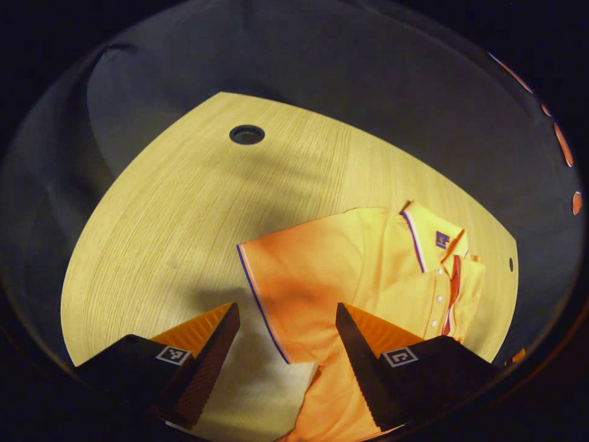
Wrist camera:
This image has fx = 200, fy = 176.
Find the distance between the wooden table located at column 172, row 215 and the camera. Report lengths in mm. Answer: Approx. 196 mm.
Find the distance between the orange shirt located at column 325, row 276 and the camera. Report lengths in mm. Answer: Approx. 202 mm.
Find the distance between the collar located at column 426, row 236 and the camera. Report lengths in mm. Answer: Approx. 243 mm.
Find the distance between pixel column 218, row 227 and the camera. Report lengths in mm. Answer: Approx. 202 mm.
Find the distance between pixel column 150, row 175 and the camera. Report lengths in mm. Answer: Approx. 209 mm.
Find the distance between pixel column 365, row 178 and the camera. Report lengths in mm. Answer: Approx. 277 mm.
